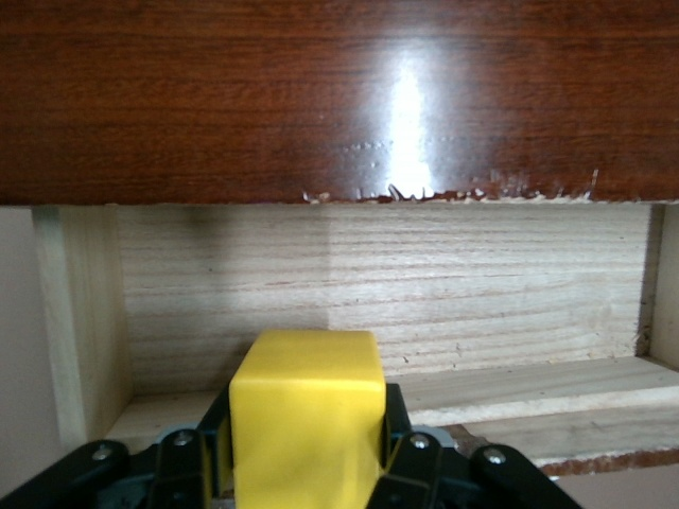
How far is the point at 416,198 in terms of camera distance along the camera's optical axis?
0.426ft

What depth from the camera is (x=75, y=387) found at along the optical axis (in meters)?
0.159

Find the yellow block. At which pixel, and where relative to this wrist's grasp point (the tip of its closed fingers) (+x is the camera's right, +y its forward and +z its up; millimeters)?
(308,419), offset (0, -30, 6)

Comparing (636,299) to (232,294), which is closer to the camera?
(232,294)

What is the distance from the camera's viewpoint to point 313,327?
221mm

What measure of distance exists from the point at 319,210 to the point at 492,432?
0.448ft

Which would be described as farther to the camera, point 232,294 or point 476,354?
point 476,354

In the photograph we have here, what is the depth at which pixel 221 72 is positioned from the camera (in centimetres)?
11.9

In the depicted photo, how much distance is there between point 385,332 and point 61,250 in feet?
0.511

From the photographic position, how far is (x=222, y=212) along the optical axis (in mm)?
207

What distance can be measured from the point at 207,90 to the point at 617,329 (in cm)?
26.4

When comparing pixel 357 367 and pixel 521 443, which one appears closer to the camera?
pixel 357 367

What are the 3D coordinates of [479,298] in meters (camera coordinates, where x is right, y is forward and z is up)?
(0.078, 0.233, -0.024)

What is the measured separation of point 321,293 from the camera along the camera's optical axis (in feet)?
0.719

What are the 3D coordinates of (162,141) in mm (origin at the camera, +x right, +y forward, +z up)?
(-52, 118, 33)

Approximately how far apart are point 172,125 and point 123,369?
0.137 meters

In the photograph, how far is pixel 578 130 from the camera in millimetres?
135

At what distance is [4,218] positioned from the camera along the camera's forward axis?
8.37 inches
